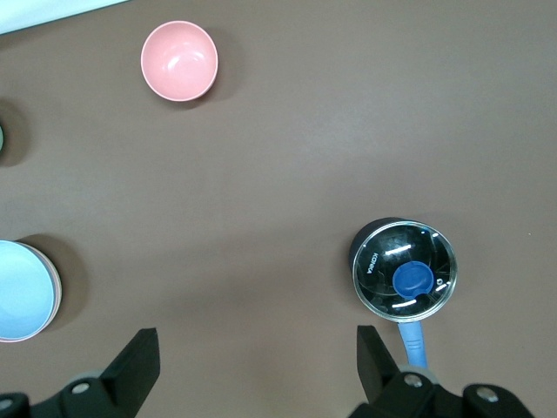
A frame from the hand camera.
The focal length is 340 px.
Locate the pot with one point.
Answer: [402, 266]
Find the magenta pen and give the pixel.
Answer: I don't see a magenta pen.
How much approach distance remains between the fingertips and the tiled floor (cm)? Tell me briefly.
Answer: I can't find the tiled floor in this picture.
